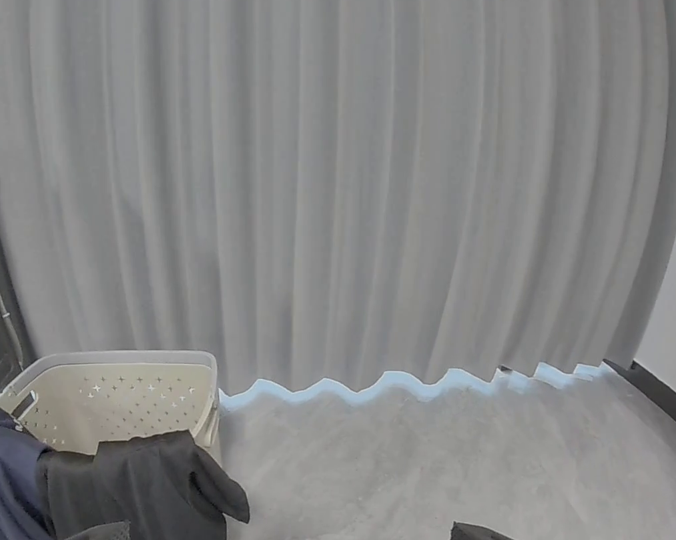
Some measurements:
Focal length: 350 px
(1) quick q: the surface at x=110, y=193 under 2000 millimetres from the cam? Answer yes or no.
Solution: Yes.
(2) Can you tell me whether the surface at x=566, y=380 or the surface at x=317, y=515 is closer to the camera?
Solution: surface at x=317, y=515
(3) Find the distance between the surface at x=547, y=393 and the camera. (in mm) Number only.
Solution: 1154
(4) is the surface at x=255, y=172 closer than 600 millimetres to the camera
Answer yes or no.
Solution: No.
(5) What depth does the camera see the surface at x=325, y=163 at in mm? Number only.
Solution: 874
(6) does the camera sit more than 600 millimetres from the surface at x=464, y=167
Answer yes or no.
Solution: Yes.
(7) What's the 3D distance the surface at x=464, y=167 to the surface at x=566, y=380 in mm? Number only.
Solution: 952
